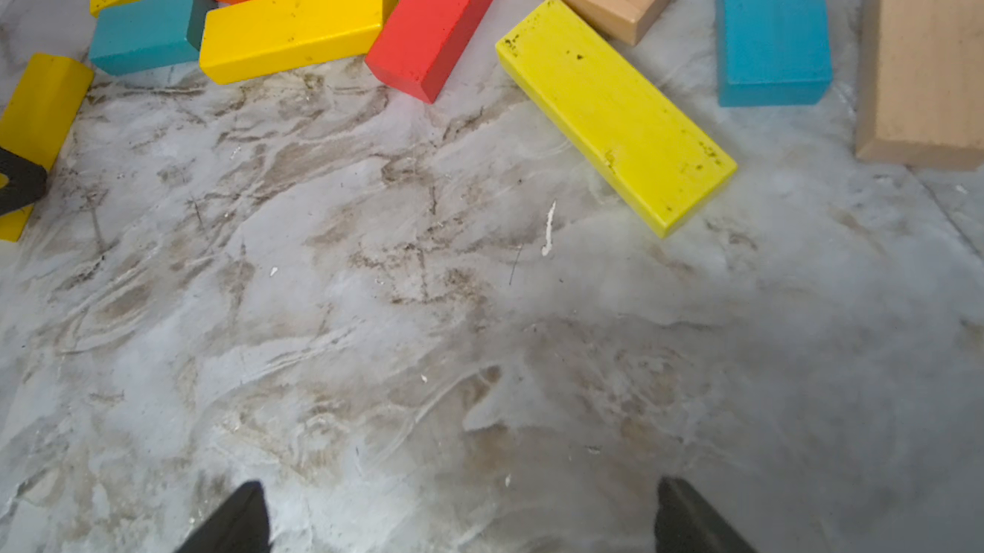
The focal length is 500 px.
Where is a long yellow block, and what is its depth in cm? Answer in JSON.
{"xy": [615, 114], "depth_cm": 16.7}
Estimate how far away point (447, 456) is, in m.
0.163
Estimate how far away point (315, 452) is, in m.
0.176
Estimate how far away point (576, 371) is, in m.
0.160
